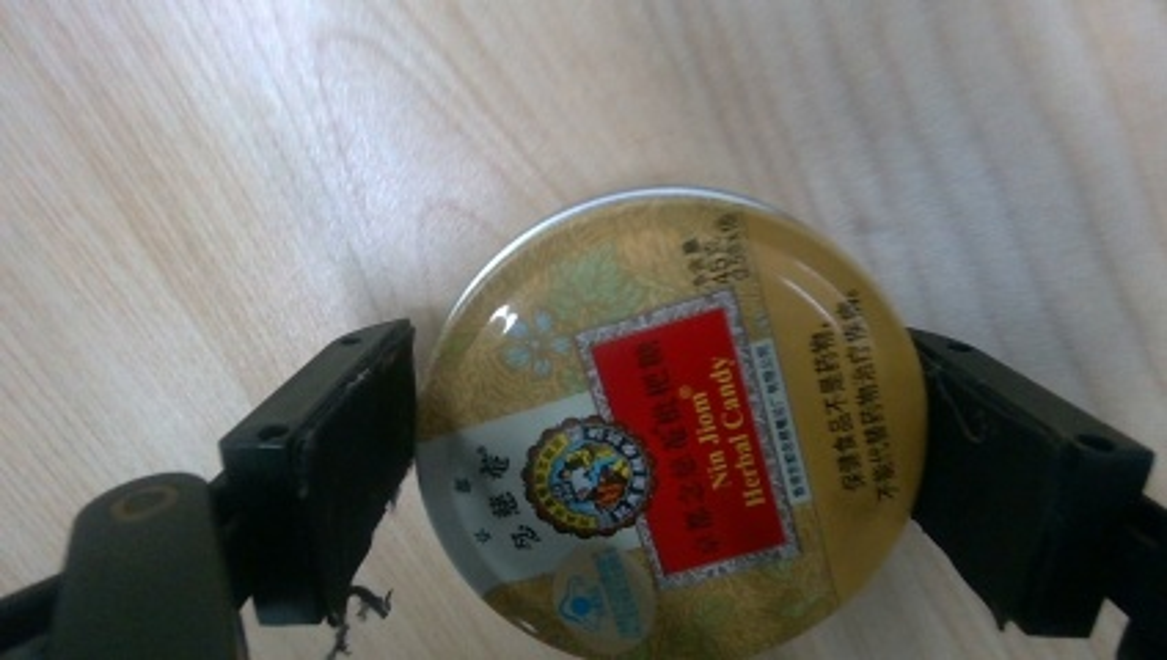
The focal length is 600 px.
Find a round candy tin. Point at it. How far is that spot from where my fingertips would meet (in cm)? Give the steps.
Where the fingertips would meet: pixel (629, 364), depth ≈ 11.2 cm
Round candy tin: pixel (670, 452), depth ≈ 8.3 cm
Forward = object depth - fingertip depth = 8.3 - 11.2 = -2.9 cm
Right of the fingertips ≈ 0.3 cm
Down from the fingertips ≈ 1.1 cm
Straight-line distance = √(forward² + right² + down²) = √((-2.9)² + 0.3² + 1.1²) = 3.1 cm
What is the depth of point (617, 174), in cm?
9.7
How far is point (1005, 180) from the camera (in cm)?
9.7
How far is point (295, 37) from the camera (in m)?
0.092
